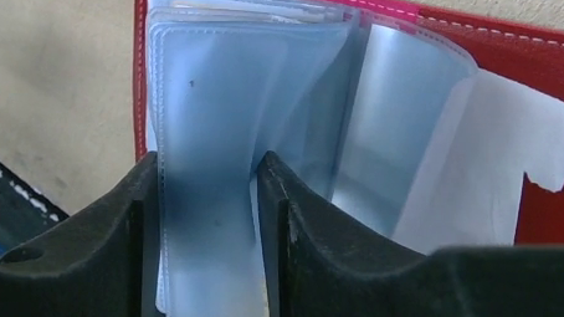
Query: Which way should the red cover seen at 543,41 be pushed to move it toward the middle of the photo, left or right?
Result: left
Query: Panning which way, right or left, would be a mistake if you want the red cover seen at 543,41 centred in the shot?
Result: left
